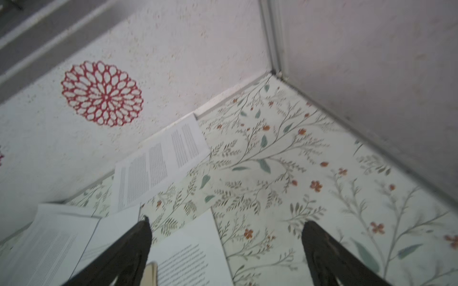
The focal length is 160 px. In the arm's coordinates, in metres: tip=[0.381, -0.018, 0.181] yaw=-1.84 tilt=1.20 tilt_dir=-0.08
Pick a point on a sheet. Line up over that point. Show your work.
Sheet: pixel (163, 162)
Where the gripper would land: (282, 258)
Error right in the picture ≈ -0.271 m
Error up in the picture ≈ 0.213 m
Picture right, in the arm's axes = (cos(yaw), sin(yaw)) = (cos(-1.84), sin(-1.84)) = (-0.266, -0.964)
Picture up, in the arm's axes = (-sin(yaw), cos(yaw)) = (0.964, -0.266)
Move = error right * picture right + error up * picture up = -0.271 * (-0.266, -0.964) + 0.213 * (0.964, -0.266) = (0.277, 0.205) m
New position = tip + move = (0.381, -0.018) + (0.277, 0.205) = (0.658, 0.187) m
Distance to move = sqrt(0.277^2 + 0.205^2) = 0.345 m
Lined up already (within 0.02 m)? 0.345 >= 0.02, so no
